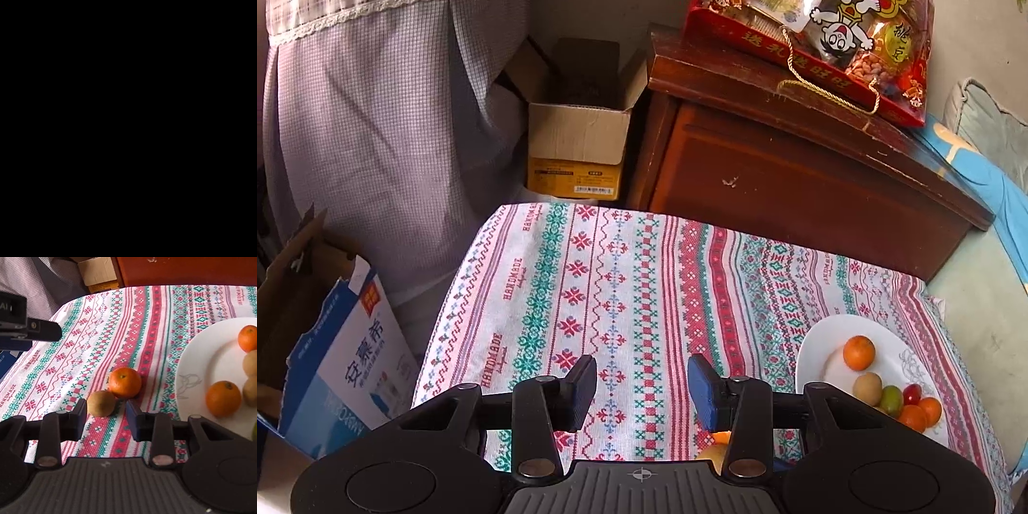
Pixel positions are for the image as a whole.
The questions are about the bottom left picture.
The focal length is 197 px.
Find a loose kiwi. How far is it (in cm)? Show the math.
Pixel: (101, 403)
Edge pixels: (102, 390), (102, 417)
Size in the image = 417 - 390 = 27 px
Physical size: about 2.6 cm
Distance = focal length * physical size / size in the image = 197 * 2.6 / 27 = 19.0 cm
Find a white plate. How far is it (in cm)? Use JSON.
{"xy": [207, 349], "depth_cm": 19.4}
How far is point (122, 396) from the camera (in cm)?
18.7
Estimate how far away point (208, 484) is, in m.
0.042
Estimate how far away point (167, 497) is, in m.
0.040
